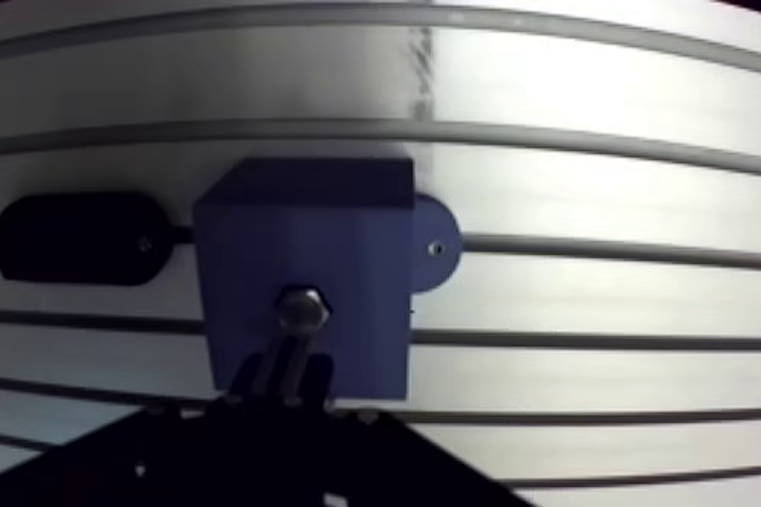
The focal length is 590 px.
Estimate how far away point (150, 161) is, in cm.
24.7
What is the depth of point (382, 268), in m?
0.19
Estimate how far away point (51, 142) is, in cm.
24.6
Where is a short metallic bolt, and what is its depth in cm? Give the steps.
Pixel: (301, 306)
Endpoints: (278, 312), (329, 312)
Span in pixels = 329 − 278 = 51 px
Real span ≈ 1.7 cm
Distance from the camera = focal length × real span / span in pixels = 590 × 1.7 / 51 = 19.7 cm
